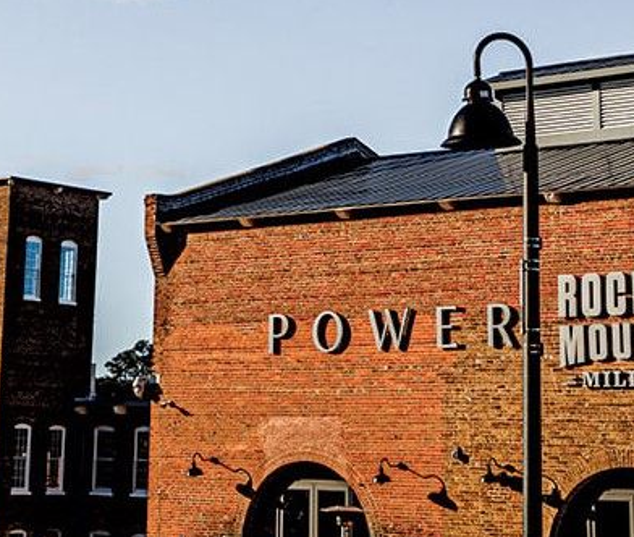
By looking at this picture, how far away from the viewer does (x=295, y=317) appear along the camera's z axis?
28575 millimetres

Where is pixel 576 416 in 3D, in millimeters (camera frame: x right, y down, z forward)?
(4364, 2478, 25668)

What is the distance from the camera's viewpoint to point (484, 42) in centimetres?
1558

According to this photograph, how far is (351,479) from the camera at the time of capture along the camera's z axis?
27435mm

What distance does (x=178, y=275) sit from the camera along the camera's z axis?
30028mm

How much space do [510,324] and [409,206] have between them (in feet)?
9.70

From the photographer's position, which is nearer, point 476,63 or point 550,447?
point 476,63

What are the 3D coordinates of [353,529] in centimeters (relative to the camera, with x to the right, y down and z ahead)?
(64, 469, 2736)

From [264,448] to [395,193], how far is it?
5587 mm

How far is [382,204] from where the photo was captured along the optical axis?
91.2 ft

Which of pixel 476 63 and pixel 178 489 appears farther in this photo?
pixel 178 489

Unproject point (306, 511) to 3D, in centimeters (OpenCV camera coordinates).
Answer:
(-21, 463, 2889)

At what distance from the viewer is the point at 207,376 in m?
29.4

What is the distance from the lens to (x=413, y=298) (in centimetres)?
2745

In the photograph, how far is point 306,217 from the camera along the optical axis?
28717 millimetres

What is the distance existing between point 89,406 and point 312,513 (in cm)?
1596

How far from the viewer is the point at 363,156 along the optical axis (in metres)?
35.5

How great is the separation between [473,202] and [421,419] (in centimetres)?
398

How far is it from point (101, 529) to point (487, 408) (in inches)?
817

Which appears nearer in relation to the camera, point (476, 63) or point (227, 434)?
point (476, 63)

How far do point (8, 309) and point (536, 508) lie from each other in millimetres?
28312
